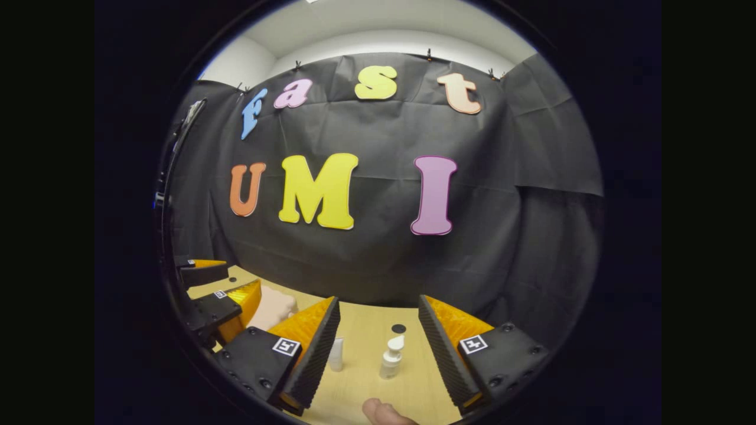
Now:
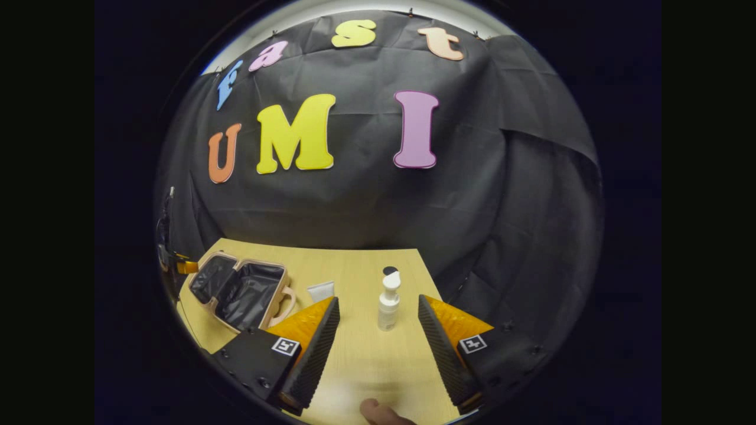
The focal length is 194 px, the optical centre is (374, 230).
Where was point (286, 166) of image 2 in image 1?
[307, 220]
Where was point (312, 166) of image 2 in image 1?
[333, 225]
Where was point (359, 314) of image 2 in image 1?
[363, 364]
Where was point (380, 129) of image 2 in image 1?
[399, 195]
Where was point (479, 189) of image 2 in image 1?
[493, 250]
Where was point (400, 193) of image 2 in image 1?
[415, 256]
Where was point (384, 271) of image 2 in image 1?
[392, 329]
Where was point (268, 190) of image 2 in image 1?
[289, 238]
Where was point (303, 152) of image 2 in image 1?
[325, 210]
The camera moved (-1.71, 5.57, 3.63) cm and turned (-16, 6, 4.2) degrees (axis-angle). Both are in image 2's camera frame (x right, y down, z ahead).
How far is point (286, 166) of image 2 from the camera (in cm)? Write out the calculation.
In image 1: (307, 220)
Lens distortion: too large to triangulate
Depth by eye ~ 65.7 cm
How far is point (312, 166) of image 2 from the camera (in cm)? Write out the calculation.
In image 1: (333, 225)
Lens distortion: too large to triangulate
Depth by eye ~ 66.3 cm
